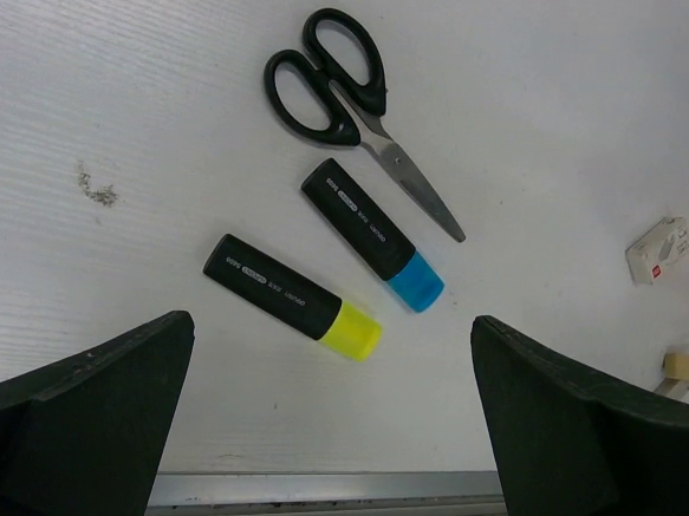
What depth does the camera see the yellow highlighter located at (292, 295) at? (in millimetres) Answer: 242
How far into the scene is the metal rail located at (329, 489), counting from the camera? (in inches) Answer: 11.7
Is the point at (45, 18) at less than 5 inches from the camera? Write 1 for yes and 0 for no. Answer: 0
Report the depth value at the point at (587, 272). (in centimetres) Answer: 35.0
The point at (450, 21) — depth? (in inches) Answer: 10.6
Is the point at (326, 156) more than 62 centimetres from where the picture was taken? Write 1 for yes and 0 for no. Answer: 0
